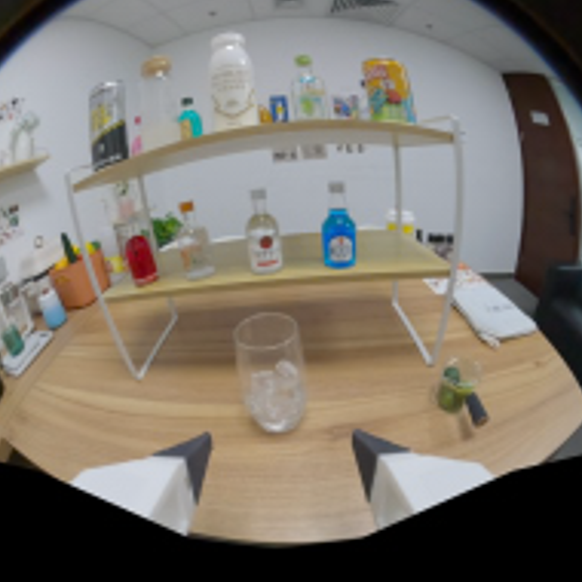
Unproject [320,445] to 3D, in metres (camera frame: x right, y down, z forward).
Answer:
(0.036, 0.176, 0.268)

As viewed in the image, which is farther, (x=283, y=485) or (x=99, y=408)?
(x=99, y=408)

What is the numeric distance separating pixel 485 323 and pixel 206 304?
1.984 feet

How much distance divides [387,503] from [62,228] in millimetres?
1407

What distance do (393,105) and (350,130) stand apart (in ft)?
0.22

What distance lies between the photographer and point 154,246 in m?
0.49

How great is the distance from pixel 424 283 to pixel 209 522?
654 millimetres

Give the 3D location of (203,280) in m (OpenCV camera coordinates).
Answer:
(-0.107, -0.014, 0.319)

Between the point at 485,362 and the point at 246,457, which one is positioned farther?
the point at 485,362

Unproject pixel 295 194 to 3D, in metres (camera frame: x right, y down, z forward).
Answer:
(0.042, -0.755, 2.000)

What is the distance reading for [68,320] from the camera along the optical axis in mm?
601

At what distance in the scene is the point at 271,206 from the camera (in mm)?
2042

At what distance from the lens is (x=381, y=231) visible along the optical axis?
0.46 m

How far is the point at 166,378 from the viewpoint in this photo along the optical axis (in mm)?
386

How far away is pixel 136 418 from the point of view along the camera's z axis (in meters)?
0.31

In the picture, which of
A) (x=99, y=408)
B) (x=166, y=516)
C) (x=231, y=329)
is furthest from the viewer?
(x=231, y=329)

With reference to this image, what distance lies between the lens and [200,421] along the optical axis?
309mm

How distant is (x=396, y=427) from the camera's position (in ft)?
0.91

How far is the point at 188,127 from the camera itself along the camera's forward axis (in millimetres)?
327

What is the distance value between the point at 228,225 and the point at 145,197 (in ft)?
5.64

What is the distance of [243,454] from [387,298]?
435mm

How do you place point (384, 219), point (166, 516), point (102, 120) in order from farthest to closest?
1. point (384, 219)
2. point (102, 120)
3. point (166, 516)

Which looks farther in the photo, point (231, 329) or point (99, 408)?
point (231, 329)
